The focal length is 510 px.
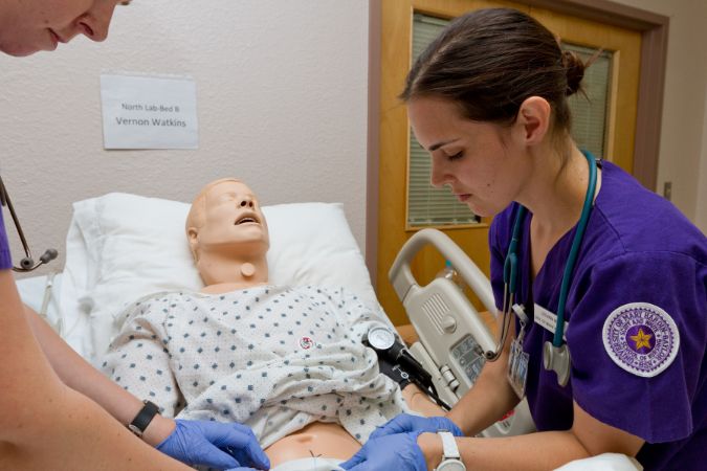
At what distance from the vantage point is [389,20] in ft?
7.53

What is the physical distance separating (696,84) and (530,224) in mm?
3089

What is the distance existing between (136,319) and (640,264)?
3.63 ft

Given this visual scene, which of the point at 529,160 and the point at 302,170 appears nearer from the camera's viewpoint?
the point at 529,160

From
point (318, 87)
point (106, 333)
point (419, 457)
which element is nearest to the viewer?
point (419, 457)

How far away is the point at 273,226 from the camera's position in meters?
1.83

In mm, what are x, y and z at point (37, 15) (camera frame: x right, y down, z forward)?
(-380, -265, 611)

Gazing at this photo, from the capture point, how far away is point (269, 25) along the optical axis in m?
1.99

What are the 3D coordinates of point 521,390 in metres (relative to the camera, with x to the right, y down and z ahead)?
(0.36, 0.34, 1.10)

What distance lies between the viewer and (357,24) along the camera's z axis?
2158 millimetres

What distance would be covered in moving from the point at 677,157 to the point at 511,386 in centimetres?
296

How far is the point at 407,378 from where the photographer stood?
135 cm

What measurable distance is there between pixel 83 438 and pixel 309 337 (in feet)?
2.38

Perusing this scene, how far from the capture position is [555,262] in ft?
3.25

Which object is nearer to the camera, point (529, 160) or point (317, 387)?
point (529, 160)

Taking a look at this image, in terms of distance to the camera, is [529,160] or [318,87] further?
[318,87]

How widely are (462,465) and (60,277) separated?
4.58 ft

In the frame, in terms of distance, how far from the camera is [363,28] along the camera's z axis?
2176mm

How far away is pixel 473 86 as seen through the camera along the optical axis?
34.4 inches

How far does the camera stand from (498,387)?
1214 mm

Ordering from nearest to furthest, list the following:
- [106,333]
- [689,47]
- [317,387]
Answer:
[317,387] → [106,333] → [689,47]

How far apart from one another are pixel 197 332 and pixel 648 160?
10.4 ft

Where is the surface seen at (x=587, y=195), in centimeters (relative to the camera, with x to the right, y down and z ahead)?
(42, -7, 91)
